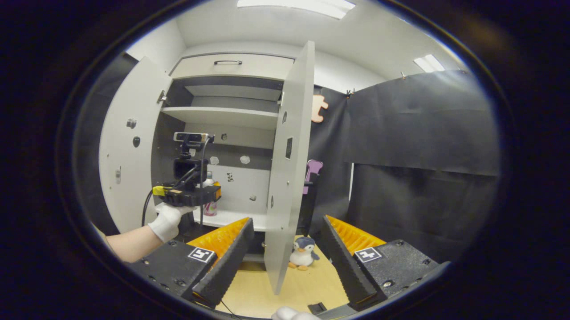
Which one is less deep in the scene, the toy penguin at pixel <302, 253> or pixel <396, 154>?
The toy penguin at pixel <302, 253> is in front.
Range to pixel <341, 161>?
About 42.1 inches.
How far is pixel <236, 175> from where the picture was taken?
25.5 inches from the camera.
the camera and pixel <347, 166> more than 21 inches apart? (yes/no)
Yes
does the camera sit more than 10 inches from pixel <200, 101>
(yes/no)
Yes
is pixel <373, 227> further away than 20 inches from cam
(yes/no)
Yes
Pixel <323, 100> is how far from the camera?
Somewhere near 39.9 inches.
